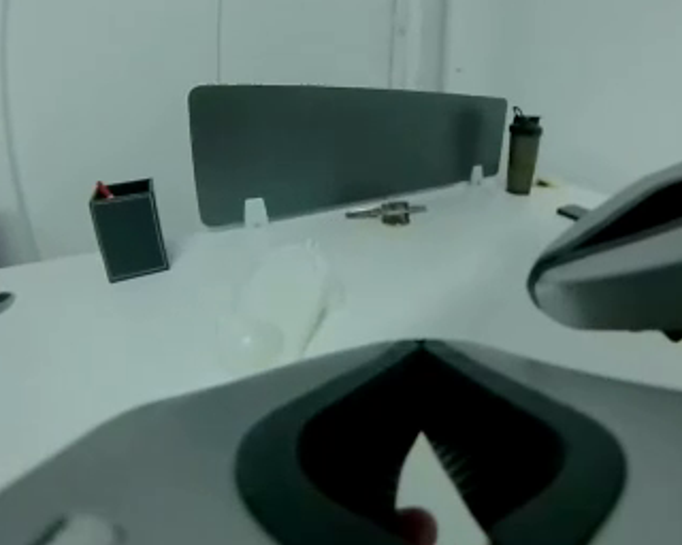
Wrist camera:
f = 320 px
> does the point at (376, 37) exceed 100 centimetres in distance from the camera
No.
